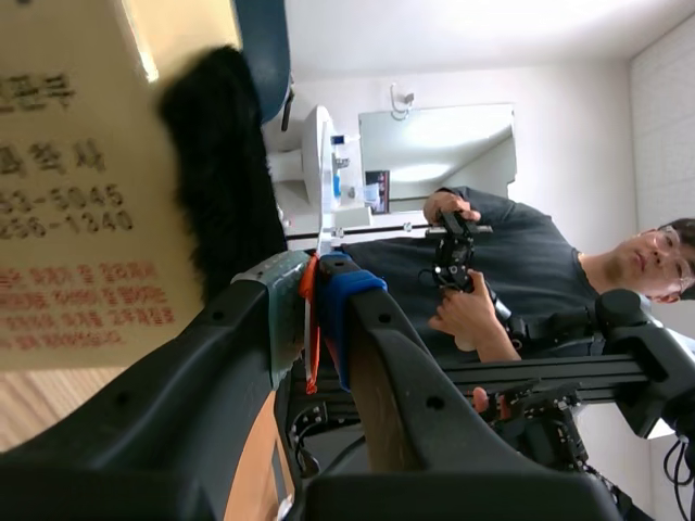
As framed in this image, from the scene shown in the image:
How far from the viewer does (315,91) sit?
103.03 inches

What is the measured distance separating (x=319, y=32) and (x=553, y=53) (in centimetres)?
134.6

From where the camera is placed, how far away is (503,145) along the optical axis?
2.68 m

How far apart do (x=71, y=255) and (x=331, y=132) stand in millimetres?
2469

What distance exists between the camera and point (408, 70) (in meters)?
2.53

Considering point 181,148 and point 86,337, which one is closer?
point 181,148

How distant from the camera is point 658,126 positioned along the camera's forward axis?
7.601 feet

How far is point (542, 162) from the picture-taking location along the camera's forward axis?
256.6 cm

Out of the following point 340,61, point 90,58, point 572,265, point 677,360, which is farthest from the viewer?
point 340,61

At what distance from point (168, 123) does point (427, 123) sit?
2.74 meters

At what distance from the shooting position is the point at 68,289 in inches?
5.26

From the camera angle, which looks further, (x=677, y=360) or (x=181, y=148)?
(x=677, y=360)

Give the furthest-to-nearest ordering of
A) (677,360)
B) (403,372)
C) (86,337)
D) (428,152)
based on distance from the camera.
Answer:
(428,152)
(677,360)
(86,337)
(403,372)

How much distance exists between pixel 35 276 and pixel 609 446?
120.25 inches

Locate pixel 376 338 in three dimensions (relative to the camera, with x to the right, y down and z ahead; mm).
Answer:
(4, 15, 81)

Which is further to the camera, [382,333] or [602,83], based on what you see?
[602,83]

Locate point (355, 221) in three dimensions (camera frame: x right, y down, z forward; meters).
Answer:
(0.009, -0.197, 2.323)

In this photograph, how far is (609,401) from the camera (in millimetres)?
766

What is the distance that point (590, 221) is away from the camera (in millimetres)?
2565

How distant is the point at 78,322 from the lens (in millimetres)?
143

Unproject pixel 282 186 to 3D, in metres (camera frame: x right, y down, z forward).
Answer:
(-0.424, -0.430, 2.540)

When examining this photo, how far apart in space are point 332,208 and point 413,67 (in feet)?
3.18

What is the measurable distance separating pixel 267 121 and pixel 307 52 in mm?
1953
